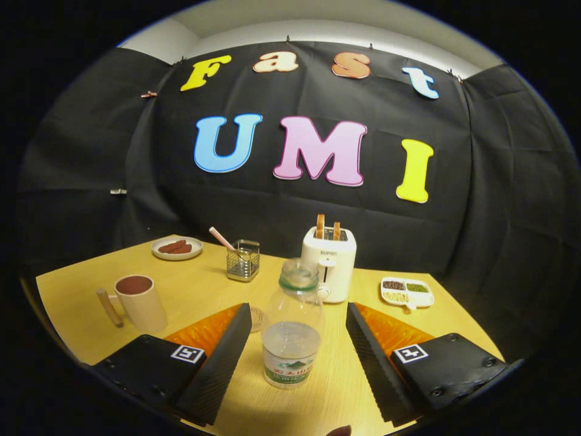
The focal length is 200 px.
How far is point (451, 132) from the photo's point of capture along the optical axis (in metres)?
0.610

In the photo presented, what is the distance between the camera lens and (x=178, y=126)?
81.2 centimetres

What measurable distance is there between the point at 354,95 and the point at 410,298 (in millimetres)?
890

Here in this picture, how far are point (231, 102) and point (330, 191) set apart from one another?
664 millimetres

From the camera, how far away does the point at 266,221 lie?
30.96 inches

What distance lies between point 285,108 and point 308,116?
11.1 centimetres

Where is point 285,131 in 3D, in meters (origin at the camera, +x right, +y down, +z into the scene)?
(-0.025, -0.401, 0.730)

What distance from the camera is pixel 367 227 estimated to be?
2.392 feet

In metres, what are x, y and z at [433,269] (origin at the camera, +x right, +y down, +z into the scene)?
(0.650, 0.267, 0.710)

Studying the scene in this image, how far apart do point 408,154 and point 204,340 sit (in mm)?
871

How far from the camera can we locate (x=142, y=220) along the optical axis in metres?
0.913

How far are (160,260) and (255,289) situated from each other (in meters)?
0.354

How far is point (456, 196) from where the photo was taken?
64.9 centimetres

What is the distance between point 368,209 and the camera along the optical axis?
71.9cm

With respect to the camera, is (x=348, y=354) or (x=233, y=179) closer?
(x=348, y=354)

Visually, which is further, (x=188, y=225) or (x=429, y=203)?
(x=188, y=225)

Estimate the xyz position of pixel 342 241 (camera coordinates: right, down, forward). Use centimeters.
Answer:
(11.1, 5.9, 41.3)

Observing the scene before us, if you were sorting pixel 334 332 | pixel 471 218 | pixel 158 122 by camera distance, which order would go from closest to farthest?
pixel 334 332
pixel 471 218
pixel 158 122

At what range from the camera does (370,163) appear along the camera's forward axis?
697mm

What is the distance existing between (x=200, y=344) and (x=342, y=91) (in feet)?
3.172

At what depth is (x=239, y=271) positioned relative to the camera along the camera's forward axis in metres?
0.489

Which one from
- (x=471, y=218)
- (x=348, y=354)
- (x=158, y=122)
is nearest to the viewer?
(x=348, y=354)

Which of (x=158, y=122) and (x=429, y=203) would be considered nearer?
(x=429, y=203)
